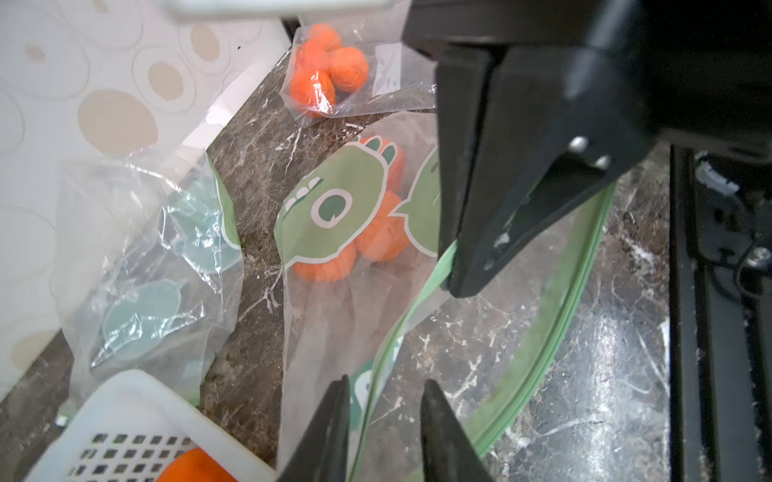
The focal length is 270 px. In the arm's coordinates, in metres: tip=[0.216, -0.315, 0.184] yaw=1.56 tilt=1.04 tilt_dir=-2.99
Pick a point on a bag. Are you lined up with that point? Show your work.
Bag: pixel (138, 292)
Spot straight below the gripper: (434, 406)
Gap right in the image ≈ -0.311 m
Gap up in the image ≈ 0.105 m
Image right, in the arm's axes = (cos(yaw), sin(yaw)) = (cos(1.56), sin(1.56)) = (0.011, 1.000)
Image up, in the arm's axes = (-sin(yaw), cos(yaw)) = (-1.000, 0.011)
Move = gap right × image right + gap up × image up = -0.311 × (0.011, 1.000) + 0.105 × (-1.000, 0.011) = (-0.108, -0.310) m
New position = tip + move = (0.216, -0.315) + (-0.108, -0.310) = (0.108, -0.625) m
Distance to move = √((-0.108)² + (-0.310)²) = 0.328 m
Lined up (within 0.02 m)? 0.328 ≥ 0.02, so no
